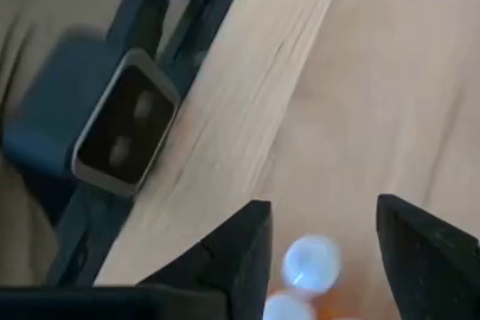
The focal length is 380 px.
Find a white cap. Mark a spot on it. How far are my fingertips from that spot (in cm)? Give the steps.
Where the fingertips would meet: pixel (325, 207), depth ~ 10.9 cm
White cap: pixel (312, 266), depth ~ 11.0 cm
Ahead = object depth - fingertip depth = 11.0 - 10.9 = 0.1 cm
Right of the fingertips ~ -0.4 cm
Down from the fingertips ~ 1.7 cm
Total distance = sqrt(ahead**2 + right**2 + down**2) = sqrt(0.1**2 + (-0.4)**2 + 1.7**2) = 1.7 cm
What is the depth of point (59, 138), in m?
0.11
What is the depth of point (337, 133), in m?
0.17
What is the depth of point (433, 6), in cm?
18.3
